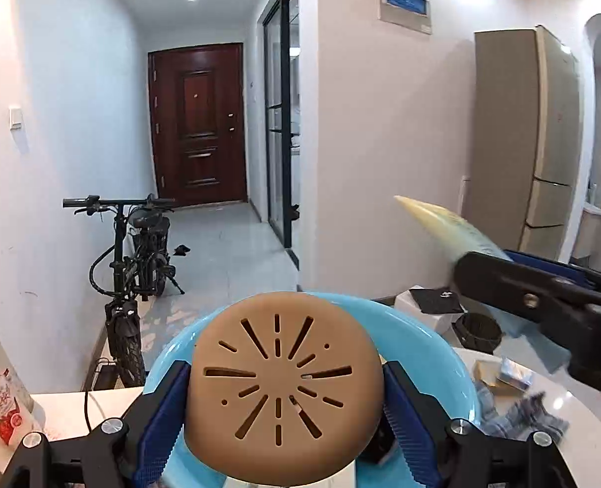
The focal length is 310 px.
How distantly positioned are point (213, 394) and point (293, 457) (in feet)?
0.116

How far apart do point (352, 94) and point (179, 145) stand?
2890 millimetres

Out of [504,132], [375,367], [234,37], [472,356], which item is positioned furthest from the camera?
[234,37]

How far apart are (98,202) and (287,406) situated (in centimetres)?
119.1

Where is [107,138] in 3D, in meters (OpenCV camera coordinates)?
(-1.360, -0.810, 1.784)

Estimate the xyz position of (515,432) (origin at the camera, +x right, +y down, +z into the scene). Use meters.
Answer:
(0.287, 0.230, 0.263)

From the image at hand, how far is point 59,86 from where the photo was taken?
101.1 cm

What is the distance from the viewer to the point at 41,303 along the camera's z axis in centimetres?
86.1

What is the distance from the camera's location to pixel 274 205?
2942 mm

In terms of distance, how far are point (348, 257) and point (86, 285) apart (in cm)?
142.9

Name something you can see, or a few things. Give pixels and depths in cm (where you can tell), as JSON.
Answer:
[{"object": "bicycle", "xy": [132, 265]}, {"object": "light blue basin", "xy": [442, 348], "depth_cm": 28.3}, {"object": "tube", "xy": [446, 225], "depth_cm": 12.8}, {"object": "tan round slotted disc", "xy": [283, 390], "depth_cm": 9.7}]

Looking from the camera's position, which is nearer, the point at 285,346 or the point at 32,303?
the point at 285,346

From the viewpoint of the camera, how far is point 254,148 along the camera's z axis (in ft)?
11.086

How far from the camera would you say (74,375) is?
0.992m

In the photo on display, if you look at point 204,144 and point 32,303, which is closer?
point 32,303

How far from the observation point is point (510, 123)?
1.215 meters

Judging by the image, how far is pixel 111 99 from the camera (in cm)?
183.8

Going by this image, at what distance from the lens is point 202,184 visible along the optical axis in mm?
3792
